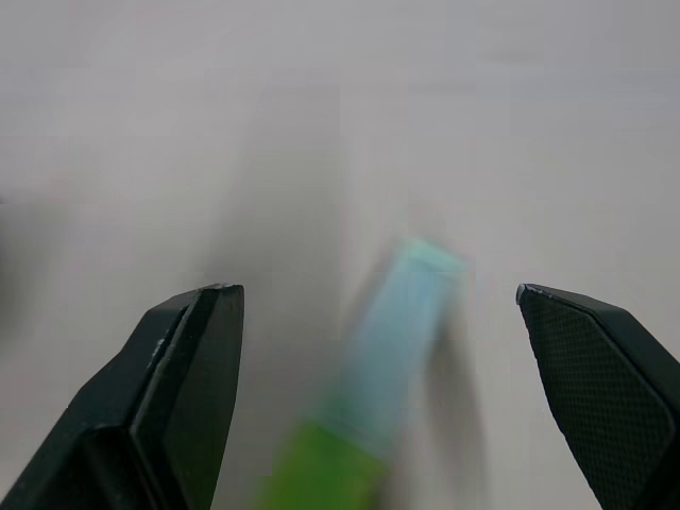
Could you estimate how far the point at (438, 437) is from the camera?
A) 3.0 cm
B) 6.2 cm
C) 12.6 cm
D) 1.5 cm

C

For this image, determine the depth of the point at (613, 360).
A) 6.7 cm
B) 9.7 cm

A

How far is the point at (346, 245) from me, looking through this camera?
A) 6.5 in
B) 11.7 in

A

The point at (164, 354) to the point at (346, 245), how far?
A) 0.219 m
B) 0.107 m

B

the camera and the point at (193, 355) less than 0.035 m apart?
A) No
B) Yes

A

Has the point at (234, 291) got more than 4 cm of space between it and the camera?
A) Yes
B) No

A

